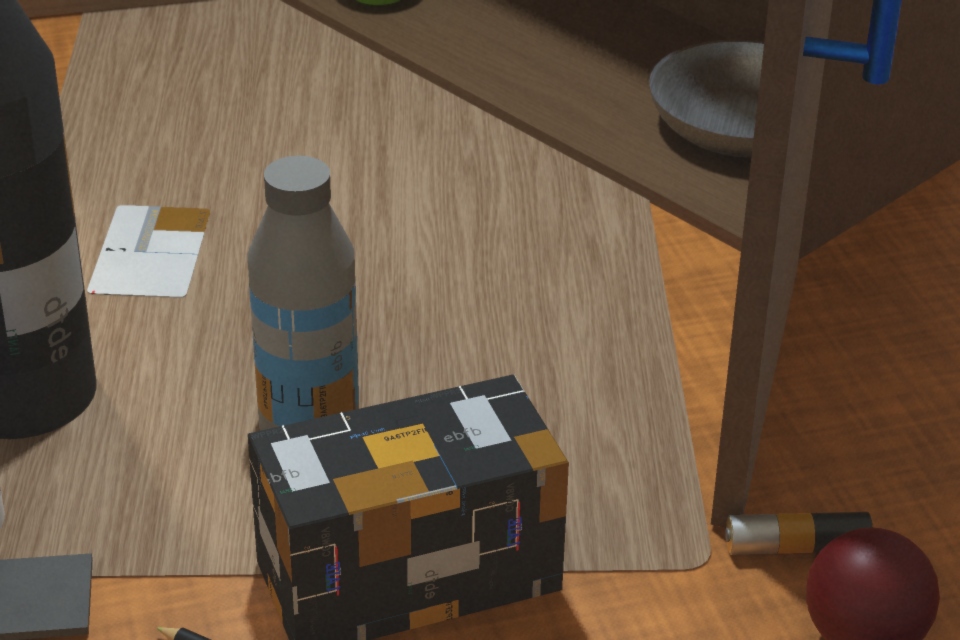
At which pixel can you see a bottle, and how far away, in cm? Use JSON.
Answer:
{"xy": [302, 299], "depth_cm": 91.4}

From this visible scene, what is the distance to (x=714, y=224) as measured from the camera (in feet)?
3.68

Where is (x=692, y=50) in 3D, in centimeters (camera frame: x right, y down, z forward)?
(13.1, -16.6, 122.2)

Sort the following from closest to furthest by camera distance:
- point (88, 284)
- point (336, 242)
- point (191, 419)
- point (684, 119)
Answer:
point (336, 242)
point (191, 419)
point (88, 284)
point (684, 119)

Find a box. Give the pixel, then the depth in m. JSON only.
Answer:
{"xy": [409, 511], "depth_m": 0.833}

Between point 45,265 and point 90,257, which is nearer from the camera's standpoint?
point 45,265

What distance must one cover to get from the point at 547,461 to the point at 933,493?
0.22 metres

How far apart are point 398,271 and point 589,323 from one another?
0.370ft

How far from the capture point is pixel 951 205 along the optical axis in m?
1.16

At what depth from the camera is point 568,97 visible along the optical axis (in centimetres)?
123.2

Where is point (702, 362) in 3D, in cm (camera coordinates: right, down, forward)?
(11.6, 2.2, 103.4)

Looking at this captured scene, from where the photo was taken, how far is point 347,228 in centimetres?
112.7

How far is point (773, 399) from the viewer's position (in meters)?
1.01

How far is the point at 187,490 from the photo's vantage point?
3.108 ft

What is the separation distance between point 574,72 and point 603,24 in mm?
67

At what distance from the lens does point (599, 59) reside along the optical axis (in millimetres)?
1271

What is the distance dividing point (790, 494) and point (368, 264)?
0.920ft

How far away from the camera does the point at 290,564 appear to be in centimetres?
82.8

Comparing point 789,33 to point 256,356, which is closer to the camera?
point 789,33
